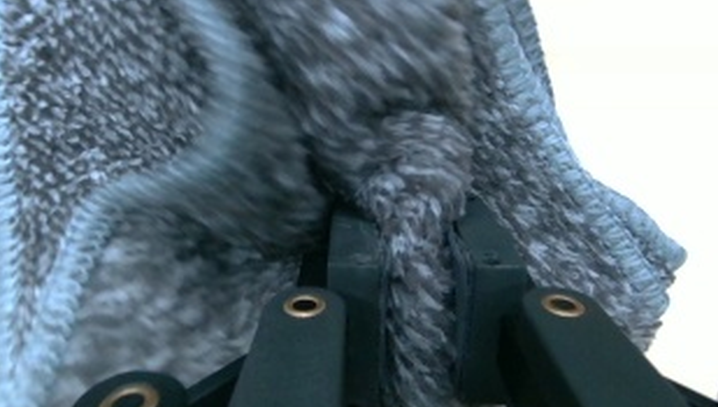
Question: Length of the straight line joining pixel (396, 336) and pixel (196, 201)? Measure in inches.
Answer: 2.0 inches

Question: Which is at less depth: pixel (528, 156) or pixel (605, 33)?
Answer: Pixel (528, 156)

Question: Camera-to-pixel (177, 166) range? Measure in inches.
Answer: 4.0 inches

